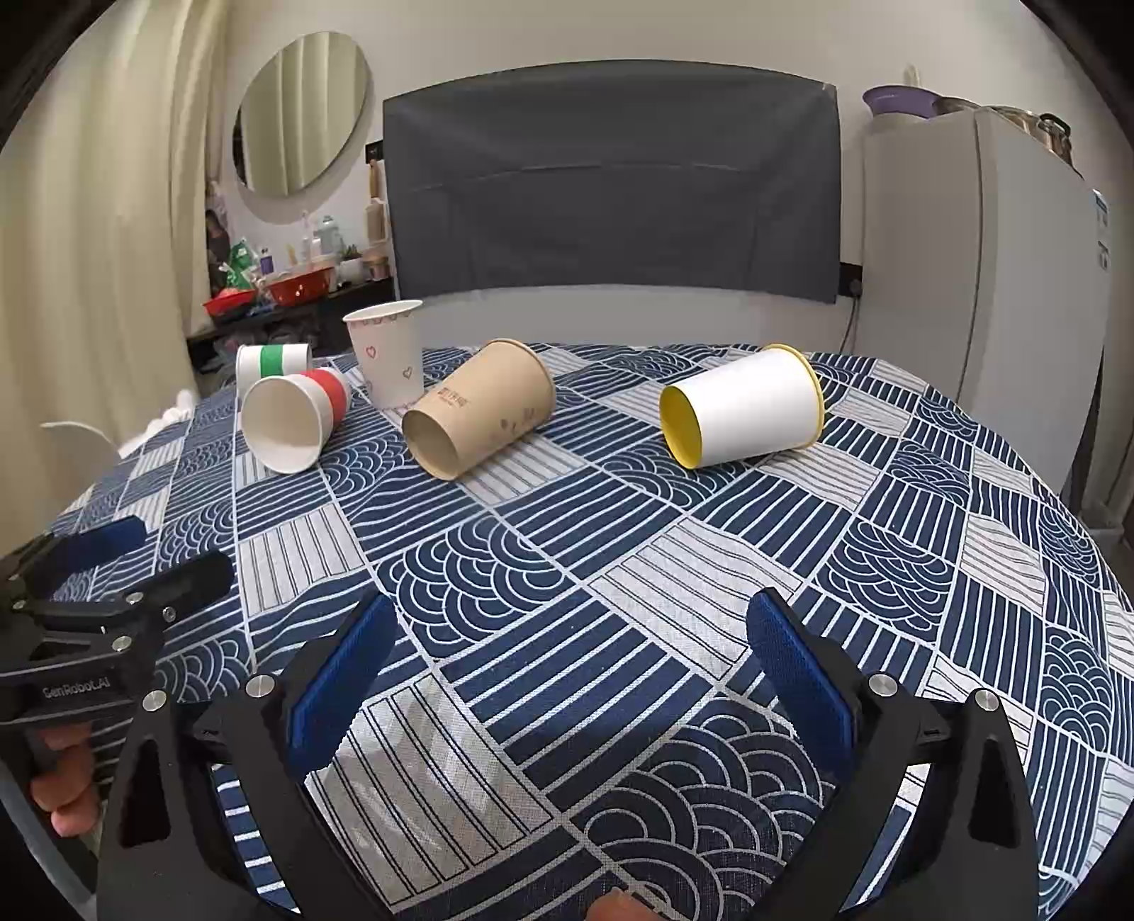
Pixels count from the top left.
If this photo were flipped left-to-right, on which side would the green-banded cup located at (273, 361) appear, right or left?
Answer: Right
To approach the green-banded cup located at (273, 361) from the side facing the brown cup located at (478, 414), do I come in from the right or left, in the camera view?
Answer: Right
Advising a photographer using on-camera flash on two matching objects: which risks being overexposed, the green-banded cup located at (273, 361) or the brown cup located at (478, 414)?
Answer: The brown cup
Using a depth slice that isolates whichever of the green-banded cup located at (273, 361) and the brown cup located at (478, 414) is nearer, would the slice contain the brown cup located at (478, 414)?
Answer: Yes
